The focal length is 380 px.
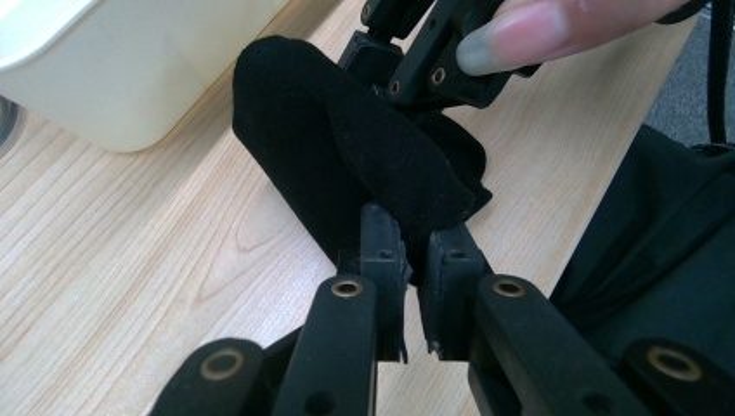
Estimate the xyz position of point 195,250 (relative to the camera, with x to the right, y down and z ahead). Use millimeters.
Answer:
(-82, 20, 177)

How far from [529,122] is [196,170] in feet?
0.557

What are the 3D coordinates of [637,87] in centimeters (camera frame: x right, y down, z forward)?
(13.9, -6.3, 19.3)

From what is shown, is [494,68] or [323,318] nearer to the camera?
[323,318]

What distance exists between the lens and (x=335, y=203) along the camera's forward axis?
0.106m

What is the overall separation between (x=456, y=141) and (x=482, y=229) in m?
0.044

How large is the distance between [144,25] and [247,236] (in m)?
0.095

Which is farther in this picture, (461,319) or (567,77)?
(567,77)

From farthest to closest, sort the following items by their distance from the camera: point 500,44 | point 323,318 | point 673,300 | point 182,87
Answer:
point 673,300 → point 182,87 → point 500,44 → point 323,318

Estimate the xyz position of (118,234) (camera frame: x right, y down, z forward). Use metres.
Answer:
(-0.120, 0.013, 0.181)

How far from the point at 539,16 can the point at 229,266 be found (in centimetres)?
15.4

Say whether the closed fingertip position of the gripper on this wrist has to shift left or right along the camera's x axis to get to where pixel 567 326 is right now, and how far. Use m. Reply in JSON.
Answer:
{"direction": "right", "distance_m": 0.022}

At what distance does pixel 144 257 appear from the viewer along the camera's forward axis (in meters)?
0.177

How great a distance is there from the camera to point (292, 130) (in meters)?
0.102

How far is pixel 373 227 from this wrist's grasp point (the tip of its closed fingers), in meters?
0.028

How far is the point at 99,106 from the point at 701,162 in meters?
0.339

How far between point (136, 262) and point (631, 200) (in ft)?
0.933

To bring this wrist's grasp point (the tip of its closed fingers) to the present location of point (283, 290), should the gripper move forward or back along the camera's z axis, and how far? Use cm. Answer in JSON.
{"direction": "forward", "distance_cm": 5.7}

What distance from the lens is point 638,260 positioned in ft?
0.752

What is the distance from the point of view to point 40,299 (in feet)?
0.568

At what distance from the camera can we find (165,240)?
0.588 ft

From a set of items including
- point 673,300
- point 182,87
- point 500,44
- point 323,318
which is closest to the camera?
point 323,318

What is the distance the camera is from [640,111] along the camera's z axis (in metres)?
0.189

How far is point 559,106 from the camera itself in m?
0.192

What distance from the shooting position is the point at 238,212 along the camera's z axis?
182 millimetres

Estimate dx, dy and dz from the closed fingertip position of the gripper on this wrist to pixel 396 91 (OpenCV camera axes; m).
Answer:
(0.000, -0.047, 0.015)

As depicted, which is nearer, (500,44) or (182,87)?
(500,44)
